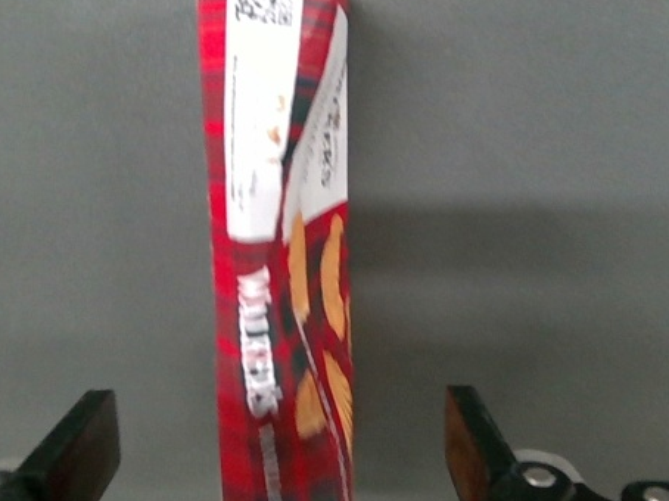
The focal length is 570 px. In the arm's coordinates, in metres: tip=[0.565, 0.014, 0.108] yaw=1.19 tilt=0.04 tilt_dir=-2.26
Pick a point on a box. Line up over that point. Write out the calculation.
Box: at (280, 291)
Spot straight below the gripper: (277, 392)
Gap right in the picture ≈ 0.001 m
Gap up in the picture ≈ 0.030 m
Picture right, in the arm's axes = (cos(yaw), sin(yaw)) = (cos(1.19), sin(1.19)) = (0.372, 0.928)
Picture up, in the arm's axes = (-sin(yaw), cos(yaw)) = (-0.928, 0.372)
Move = gap right × picture right + gap up × picture up = 0.001 × (0.372, 0.928) + 0.030 × (-0.928, 0.372) = (-0.027, 0.012) m
Goal = tip + move = (0.565, 0.014) + (-0.027, 0.012) = (0.538, 0.026) m
Distance to move = √((-0.027)² + 0.012²) = 0.030 m
Lined up already (within 0.02 m)? 0.030 ≥ 0.02, so no
